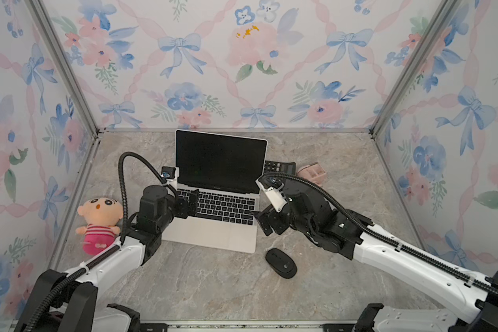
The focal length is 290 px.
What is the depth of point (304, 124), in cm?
125.2
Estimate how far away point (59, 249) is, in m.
0.929
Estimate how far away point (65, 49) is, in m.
0.976
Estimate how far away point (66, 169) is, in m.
1.066
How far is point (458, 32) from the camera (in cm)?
84.2
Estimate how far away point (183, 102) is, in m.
1.159
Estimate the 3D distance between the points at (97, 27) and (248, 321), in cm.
97.3
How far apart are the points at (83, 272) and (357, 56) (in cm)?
102.5
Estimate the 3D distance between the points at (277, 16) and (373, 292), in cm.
85.9
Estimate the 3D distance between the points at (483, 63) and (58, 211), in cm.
133.3
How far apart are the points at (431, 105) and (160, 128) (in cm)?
97.6
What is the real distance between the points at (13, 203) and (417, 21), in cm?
128.2
